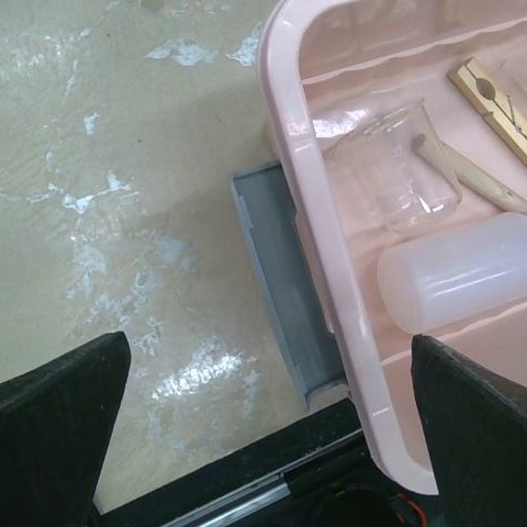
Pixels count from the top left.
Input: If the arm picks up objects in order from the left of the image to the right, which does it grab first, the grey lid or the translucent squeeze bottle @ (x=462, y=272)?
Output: the grey lid
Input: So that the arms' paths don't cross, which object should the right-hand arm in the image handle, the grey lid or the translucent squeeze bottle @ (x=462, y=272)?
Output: the translucent squeeze bottle
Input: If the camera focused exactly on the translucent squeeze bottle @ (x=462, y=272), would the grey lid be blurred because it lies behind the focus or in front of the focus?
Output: in front of the focus
